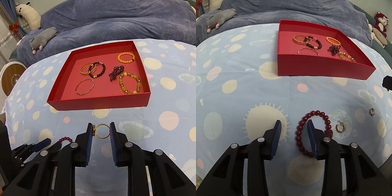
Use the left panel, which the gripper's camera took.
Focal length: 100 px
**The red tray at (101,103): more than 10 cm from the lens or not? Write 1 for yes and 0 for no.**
1

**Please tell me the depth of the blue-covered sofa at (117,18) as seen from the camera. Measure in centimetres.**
Roughly 83.4 cm.

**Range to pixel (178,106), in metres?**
Maybe 0.176 m.

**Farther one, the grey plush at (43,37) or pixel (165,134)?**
The grey plush at (43,37) is deeper.

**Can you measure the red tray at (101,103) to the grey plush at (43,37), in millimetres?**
Around 1226 mm.

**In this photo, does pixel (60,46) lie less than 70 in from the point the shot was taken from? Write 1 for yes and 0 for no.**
1

